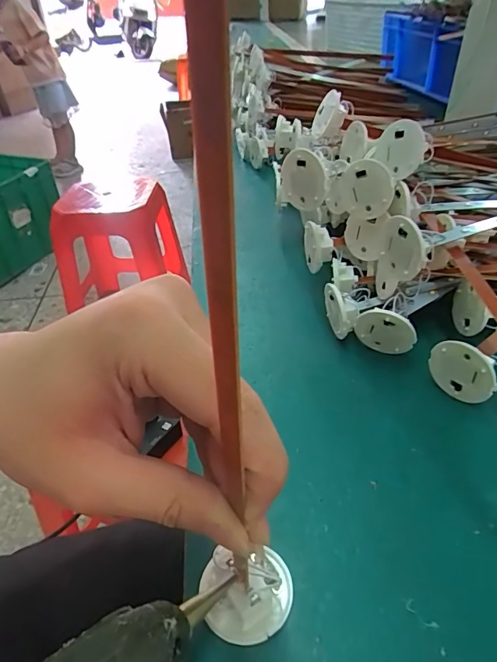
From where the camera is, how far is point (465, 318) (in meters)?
0.301

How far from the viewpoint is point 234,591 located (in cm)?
17.4

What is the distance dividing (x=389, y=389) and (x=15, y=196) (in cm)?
206.8

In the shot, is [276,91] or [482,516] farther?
[276,91]

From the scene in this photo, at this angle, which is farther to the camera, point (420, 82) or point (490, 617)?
point (420, 82)

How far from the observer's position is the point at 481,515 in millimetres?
208

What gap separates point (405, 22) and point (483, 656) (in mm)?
1019

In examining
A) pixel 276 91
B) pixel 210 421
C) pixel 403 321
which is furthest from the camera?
pixel 276 91

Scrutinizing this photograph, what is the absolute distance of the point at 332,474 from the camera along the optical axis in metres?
0.232

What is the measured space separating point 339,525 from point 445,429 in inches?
3.33

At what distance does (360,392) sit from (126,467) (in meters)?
0.171

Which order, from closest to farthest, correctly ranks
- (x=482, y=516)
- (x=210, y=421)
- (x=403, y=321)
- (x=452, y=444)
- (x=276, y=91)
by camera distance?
(x=210, y=421)
(x=482, y=516)
(x=452, y=444)
(x=403, y=321)
(x=276, y=91)

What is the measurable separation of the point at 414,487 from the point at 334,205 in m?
0.215

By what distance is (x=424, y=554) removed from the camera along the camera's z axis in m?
0.196

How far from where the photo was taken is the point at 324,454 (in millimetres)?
241

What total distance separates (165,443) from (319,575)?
38.9 cm

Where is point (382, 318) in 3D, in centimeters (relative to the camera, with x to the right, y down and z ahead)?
(8.4, -0.8, 27.4)

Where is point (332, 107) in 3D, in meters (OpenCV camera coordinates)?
(0.067, -0.179, 0.352)

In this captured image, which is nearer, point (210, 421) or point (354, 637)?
point (210, 421)

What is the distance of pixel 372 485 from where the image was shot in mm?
224

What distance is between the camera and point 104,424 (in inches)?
5.55

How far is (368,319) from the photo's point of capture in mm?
280

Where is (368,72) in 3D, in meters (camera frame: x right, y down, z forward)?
(0.227, -0.489, 0.831)
